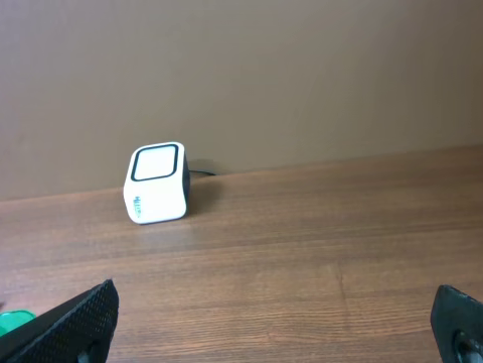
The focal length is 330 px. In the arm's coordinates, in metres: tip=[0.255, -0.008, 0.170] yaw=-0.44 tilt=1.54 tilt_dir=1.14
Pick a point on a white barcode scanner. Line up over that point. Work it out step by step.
White barcode scanner: pixel (158, 177)
Where the gripper would land: below the picture
Gap right in the picture ≈ -0.195 m
Gap up in the picture ≈ 0.374 m
Picture right, in the arm's axes = (cos(yaw), sin(yaw)) = (cos(-0.44), sin(-0.44)) = (0.905, -0.426)
Picture up, in the arm's axes = (-sin(yaw), cos(yaw)) = (0.426, 0.905)
Move = gap right * picture right + gap up * picture up = -0.195 * (0.905, -0.426) + 0.374 * (0.426, 0.905) = (-0.017, 0.422) m
Target = tip + move = (0.255, -0.008) + (-0.017, 0.422) = (0.238, 0.414) m
Length of the move = sqrt((-0.017)^2 + 0.422^2) = 0.422 m
Lined up before the move (within 0.02 m)? 0.422 >= 0.02, so no
